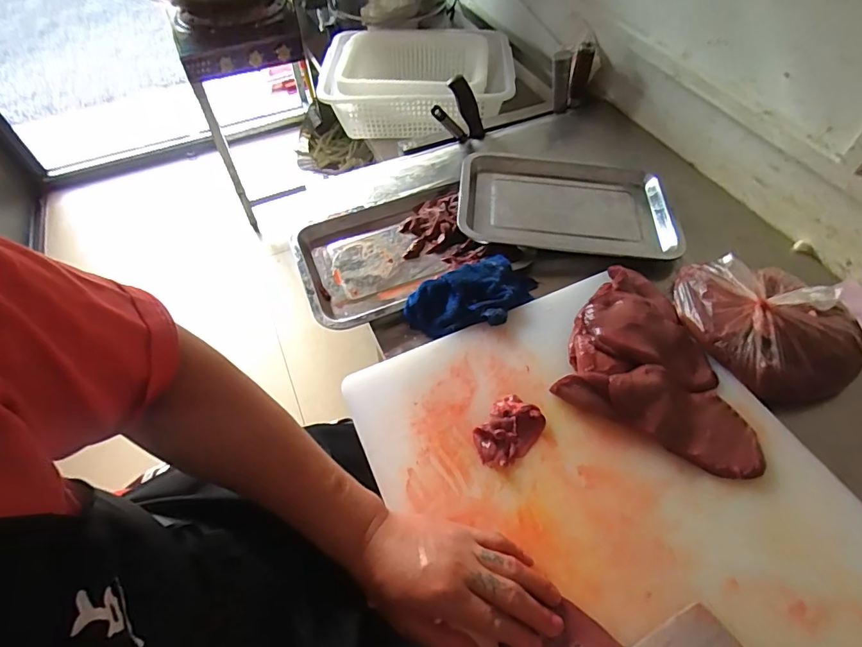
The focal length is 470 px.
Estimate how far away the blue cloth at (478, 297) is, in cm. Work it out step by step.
Edges: (405, 320), (532, 279)
True span ≈ 16.6 cm
Span in the image = √((532 − 405)² + (320 − 279)²) = 133 px
Depth = focal length × true span / span in the image = 470 × 16.6 / 133 = 58.7 cm
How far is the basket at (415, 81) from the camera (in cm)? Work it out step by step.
Edges: (317, 84), (515, 84)
True span ≈ 42.6 cm
Span in the image = 515 − 317 = 198 px
Depth = focal length × true span / span in the image = 470 × 42.6 / 198 = 101.1 cm
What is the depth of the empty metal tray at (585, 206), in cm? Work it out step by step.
Edges: (458, 194), (676, 219)
True span ≈ 32.5 cm
Span in the image = √((676 − 458)² + (219 − 194)²) = 219 px
Depth = focal length × true span / span in the image = 470 × 32.5 / 219 = 69.7 cm
